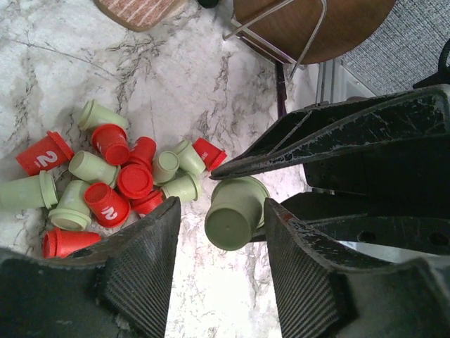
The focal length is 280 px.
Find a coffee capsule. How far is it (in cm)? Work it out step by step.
Location: (134, 180)
Edges: (116, 183), (153, 179)
Apparent size = sqrt((153 - 116)^2 + (183 - 179)^2) = 37 px
Actual size ≈ 3.6 cm
Distance = focal length * actual size / apparent size = 280 * 3.6 / 37 = 27.2 cm
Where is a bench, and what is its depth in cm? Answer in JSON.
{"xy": [106, 78], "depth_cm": 34.6}
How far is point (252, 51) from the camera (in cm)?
52.1
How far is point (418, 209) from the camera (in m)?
0.146
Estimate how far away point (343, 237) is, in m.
0.159
